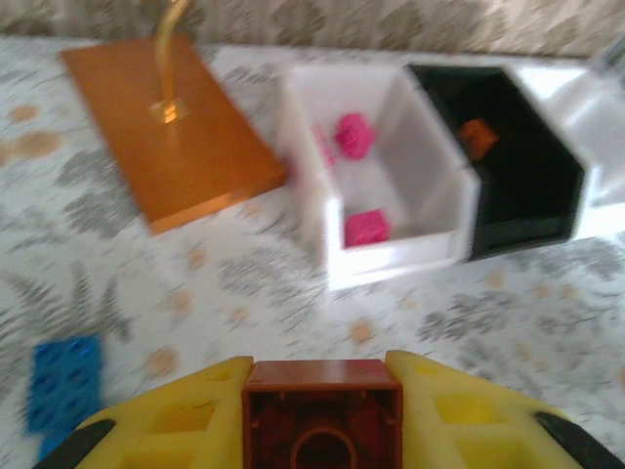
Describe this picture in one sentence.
A yellow gripper holds a dark red toy brick over a table with a floral cover, where there are white and black bins with small pink and orange pieces, a blue brick and a wooden board with a metal rod.

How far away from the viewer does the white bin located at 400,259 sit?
I'd say 27.8 cm.

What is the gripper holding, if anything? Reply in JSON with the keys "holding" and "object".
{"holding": true, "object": "dark red toy brick"}

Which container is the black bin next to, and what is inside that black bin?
The black bin is next to a white bin and has a small orange piece in it.

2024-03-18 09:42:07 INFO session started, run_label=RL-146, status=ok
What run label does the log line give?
RL-146

